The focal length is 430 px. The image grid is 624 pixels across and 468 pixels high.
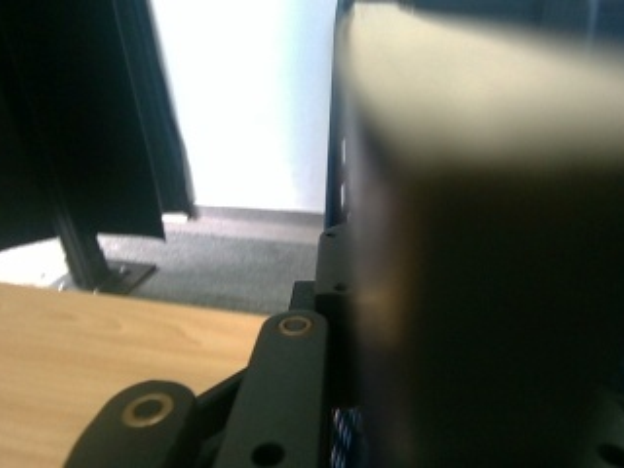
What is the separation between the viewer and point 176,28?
62.01 inches

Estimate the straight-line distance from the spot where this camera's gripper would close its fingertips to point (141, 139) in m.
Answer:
1.35

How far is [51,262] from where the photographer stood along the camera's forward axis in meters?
1.52

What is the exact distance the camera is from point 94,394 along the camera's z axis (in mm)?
342

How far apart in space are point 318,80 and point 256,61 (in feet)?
0.79

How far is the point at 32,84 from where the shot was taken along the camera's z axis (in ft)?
4.05

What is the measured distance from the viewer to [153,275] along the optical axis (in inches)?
62.64

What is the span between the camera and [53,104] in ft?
4.16

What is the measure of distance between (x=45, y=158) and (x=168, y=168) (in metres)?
0.52

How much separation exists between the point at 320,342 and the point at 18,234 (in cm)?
161.4

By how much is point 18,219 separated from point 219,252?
0.65m

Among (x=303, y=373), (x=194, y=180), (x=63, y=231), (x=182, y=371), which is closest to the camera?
(x=303, y=373)

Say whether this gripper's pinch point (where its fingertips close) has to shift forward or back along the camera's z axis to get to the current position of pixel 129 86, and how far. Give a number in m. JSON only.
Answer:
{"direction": "forward", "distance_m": 1.135}

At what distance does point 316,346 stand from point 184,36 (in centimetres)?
175.0

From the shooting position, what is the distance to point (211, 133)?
1752 mm

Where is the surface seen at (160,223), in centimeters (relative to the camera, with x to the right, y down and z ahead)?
(-50.5, -3.7, 146.8)

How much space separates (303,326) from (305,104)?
5.356ft

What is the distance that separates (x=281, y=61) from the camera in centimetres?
156.7

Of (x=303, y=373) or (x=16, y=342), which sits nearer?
(x=303, y=373)

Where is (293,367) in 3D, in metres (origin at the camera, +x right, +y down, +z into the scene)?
(-0.003, 0.021, 0.066)

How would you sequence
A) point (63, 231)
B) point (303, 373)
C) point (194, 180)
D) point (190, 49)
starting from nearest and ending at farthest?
point (303, 373) → point (63, 231) → point (190, 49) → point (194, 180)

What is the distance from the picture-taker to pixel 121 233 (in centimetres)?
148.1

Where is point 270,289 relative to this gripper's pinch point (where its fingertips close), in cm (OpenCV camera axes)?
(-15.8, 18.4, 136.3)

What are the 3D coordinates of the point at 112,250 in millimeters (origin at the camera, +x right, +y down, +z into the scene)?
(-789, 65, 1743)

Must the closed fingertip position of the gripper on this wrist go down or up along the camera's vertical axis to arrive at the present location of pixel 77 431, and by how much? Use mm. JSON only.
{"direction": "down", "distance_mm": 134}

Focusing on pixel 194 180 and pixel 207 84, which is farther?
pixel 194 180

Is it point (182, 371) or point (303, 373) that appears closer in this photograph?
point (303, 373)
